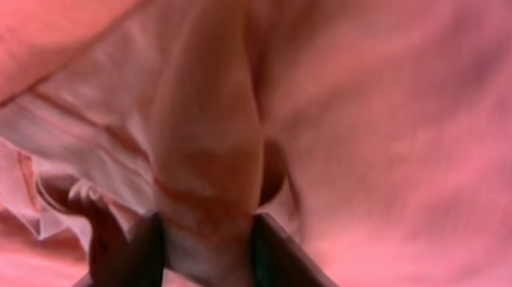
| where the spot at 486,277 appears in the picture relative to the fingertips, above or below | Below. |
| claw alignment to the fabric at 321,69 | Right: 3.4 centimetres and up: 3.5 centimetres. |
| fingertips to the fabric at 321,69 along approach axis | 2.8 centimetres. |
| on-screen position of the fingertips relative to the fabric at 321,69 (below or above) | Below. |
